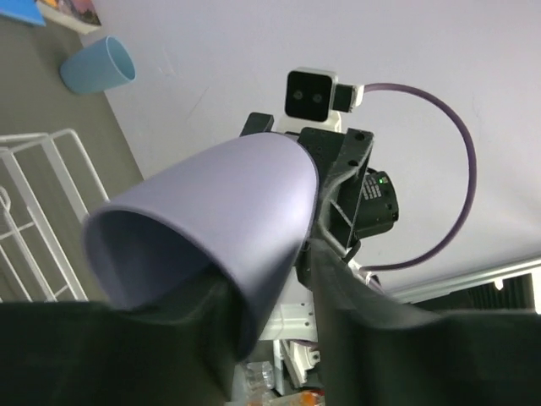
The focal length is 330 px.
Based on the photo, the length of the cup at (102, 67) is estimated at 4.7 in.
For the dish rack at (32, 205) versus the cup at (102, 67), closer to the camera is the dish rack.
